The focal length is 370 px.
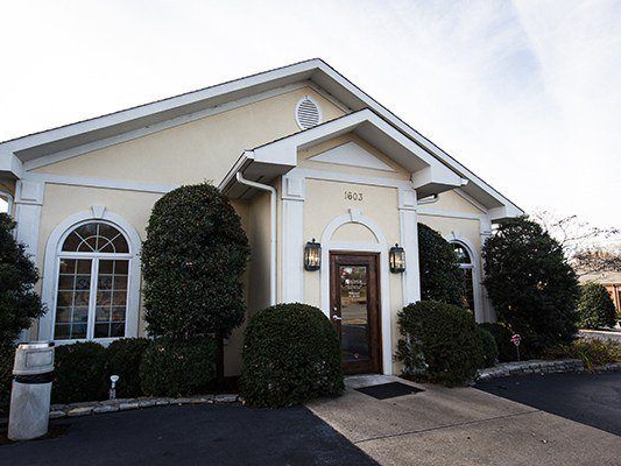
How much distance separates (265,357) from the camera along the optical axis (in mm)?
5232

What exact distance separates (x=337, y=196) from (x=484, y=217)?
247 inches

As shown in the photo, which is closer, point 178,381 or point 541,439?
point 541,439

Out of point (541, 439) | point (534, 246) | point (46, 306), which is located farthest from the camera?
point (534, 246)

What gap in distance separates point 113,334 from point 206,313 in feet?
8.14

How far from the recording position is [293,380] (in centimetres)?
523

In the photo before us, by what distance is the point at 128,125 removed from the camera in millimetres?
7490

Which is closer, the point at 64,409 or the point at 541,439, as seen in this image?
the point at 541,439

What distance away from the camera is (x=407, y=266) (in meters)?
7.29

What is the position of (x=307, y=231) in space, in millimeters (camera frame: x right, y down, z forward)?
(-68, -33, 6650)

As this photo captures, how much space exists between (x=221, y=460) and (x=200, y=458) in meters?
0.23

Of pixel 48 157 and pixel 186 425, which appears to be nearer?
pixel 186 425

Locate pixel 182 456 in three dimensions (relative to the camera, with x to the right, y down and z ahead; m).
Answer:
(-1.29, 2.25, 3.68)

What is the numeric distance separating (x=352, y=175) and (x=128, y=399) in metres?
5.45

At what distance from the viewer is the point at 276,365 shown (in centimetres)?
521

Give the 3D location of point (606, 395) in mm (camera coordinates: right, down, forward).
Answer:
(4786, 2631, 6143)

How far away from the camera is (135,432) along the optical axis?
4.33 meters

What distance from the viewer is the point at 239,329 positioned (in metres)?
7.91

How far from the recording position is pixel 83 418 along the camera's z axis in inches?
193

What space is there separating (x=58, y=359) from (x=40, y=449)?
6.98ft

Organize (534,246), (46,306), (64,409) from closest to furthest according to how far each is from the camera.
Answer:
(64,409) → (46,306) → (534,246)

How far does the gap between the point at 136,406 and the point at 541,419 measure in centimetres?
549

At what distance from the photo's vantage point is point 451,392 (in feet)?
19.8
